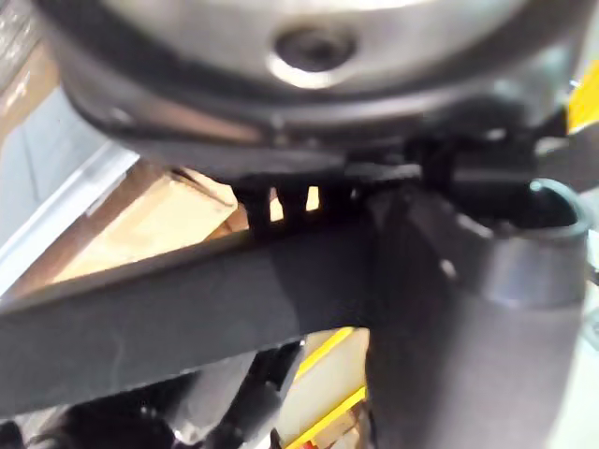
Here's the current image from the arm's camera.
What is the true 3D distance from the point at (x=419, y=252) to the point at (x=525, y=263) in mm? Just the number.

15

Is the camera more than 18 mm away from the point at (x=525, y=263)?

yep

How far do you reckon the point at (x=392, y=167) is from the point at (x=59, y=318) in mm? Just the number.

84

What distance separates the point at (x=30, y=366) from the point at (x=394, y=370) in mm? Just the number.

86

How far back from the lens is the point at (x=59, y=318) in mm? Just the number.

66

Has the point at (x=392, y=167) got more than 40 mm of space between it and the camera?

yep

